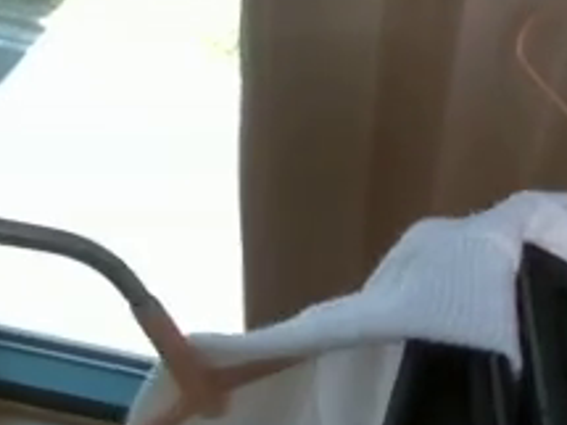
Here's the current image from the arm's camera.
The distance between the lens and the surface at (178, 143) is 118.4 cm.
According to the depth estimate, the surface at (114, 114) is 117.9 cm from the camera.
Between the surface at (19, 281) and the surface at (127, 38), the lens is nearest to the surface at (127, 38).
